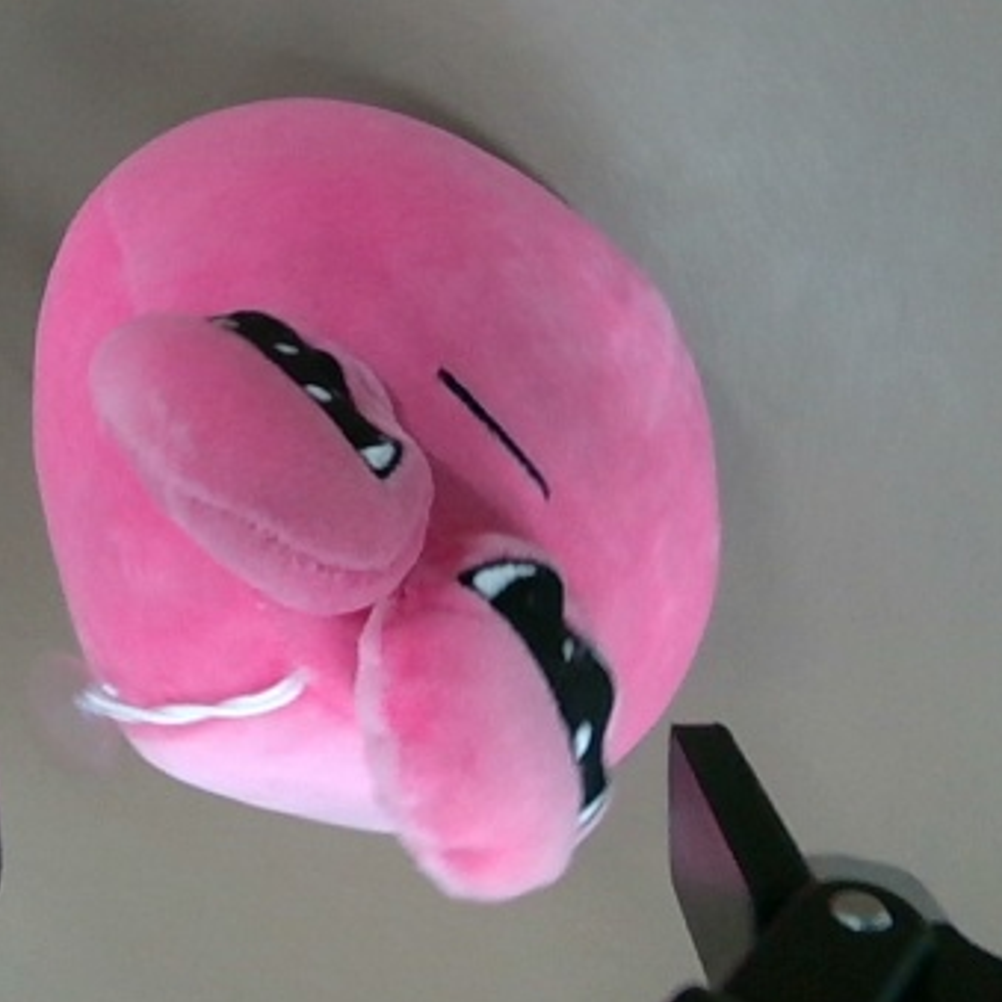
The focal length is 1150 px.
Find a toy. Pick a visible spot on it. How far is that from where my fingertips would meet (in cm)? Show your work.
Where the fingertips would meet: at (333, 749), depth ≈ 16.4 cm
Toy: at (373, 433), depth ≈ 18.3 cm
Ahead = object depth - fingertip depth = 18.3 - 16.4 = 1.9 cm
Right of the fingertips ≈ 0.5 cm
Down from the fingertips ≈ -4.4 cm
Total distance = √(ahead² + right² + down²) = √(1.9² + 0.5² + (-4.4)²) = 4.8 cm
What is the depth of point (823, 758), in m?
0.354
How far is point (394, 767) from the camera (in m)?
0.174
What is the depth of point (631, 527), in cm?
24.6
